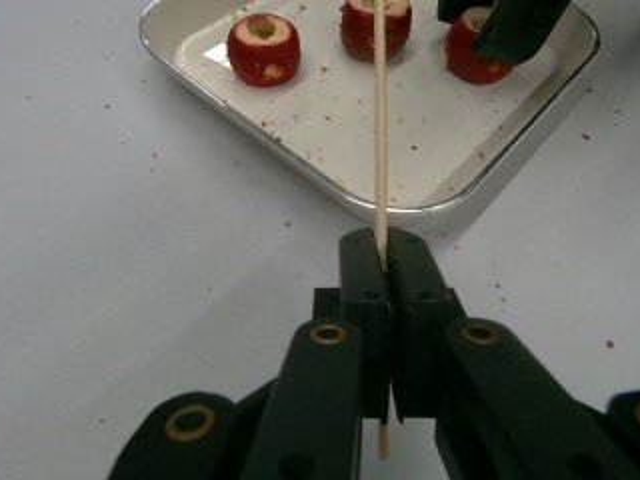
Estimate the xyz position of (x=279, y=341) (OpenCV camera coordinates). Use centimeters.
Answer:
(-1.2, 2.9, 12.7)

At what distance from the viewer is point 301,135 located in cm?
16.4

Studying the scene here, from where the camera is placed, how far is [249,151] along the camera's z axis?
164 millimetres

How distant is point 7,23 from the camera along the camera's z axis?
0.654ft

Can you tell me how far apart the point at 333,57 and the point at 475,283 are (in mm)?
115

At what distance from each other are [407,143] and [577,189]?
0.066 metres

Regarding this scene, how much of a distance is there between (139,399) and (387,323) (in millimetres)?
81

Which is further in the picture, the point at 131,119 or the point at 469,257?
the point at 131,119

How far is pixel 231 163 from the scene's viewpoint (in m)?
0.161

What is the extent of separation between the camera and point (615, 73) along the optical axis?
0.193 metres

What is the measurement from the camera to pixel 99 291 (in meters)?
0.134

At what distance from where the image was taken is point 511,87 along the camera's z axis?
7.17 inches

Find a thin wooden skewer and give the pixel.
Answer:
(381, 121)

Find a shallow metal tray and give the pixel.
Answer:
(513, 151)

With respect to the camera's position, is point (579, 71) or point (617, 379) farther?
point (579, 71)

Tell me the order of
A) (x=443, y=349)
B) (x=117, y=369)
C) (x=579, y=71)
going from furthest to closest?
(x=579, y=71), (x=117, y=369), (x=443, y=349)

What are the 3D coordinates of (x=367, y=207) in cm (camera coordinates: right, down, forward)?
(1.4, -1.0, 13.0)

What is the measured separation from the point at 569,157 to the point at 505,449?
0.500ft

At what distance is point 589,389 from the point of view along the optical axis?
0.121m
